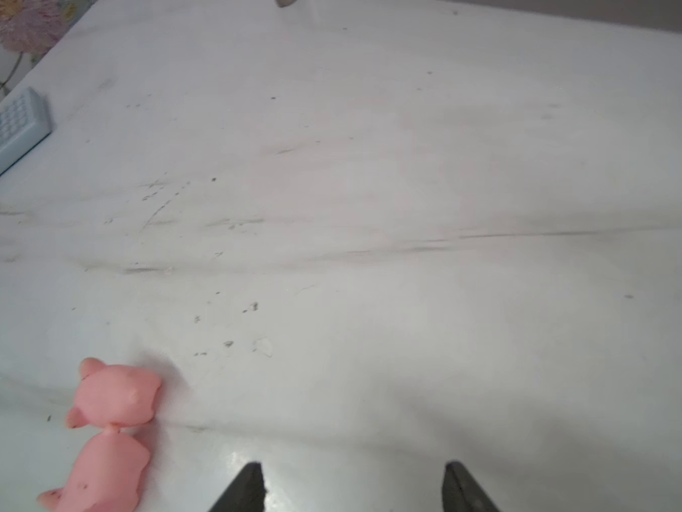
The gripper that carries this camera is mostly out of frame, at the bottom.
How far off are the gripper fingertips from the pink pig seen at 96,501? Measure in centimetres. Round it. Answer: 14 cm
